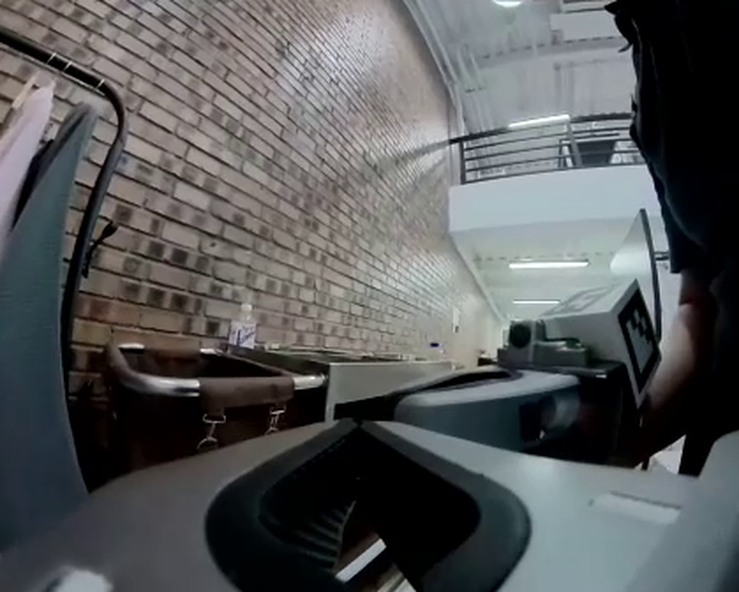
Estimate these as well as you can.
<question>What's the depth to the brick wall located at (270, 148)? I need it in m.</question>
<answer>I'd say 0.898 m.</answer>
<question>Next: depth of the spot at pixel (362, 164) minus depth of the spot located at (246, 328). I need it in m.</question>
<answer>By about 0.730 m.</answer>
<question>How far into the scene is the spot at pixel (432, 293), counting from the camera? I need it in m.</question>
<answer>That's 2.545 m.</answer>
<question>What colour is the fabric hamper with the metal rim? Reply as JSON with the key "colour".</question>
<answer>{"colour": "brown"}</answer>
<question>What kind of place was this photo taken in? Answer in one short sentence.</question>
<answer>It is a large indoor space with a high ceiling and an upper level with a railing.</answer>
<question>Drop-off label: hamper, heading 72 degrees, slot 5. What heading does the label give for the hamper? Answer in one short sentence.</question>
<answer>The heading given for the hamper is 72 degrees.</answer>
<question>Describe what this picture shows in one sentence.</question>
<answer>A gripper is in the foreground, with clothes hanging at the left, a hamper by a brick wall, and a person in dark clothing at the right.</answer>
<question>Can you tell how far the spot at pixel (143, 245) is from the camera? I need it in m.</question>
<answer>Close to 0.547 m.</answer>
